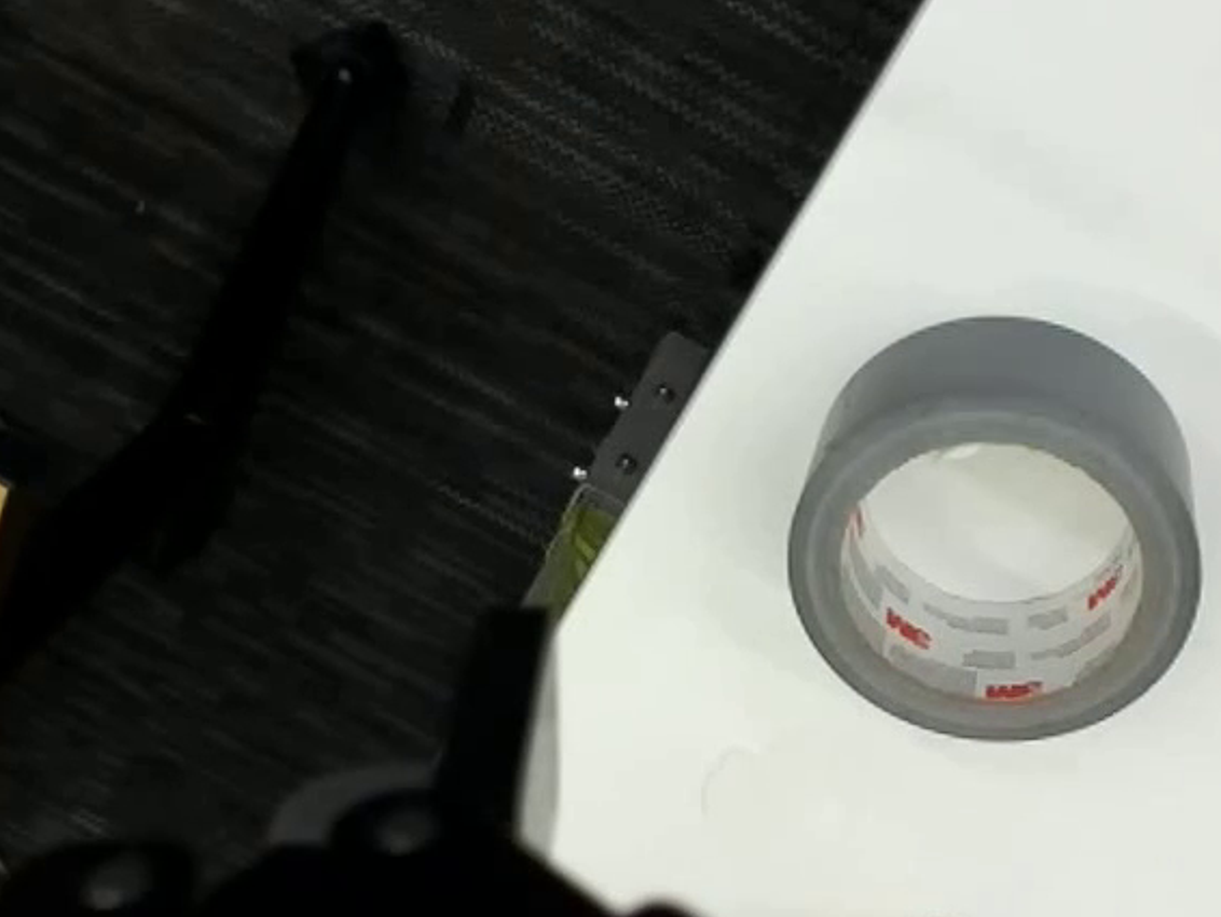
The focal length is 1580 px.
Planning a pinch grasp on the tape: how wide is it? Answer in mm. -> Approx. 99 millimetres
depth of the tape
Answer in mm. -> Approx. 448 millimetres
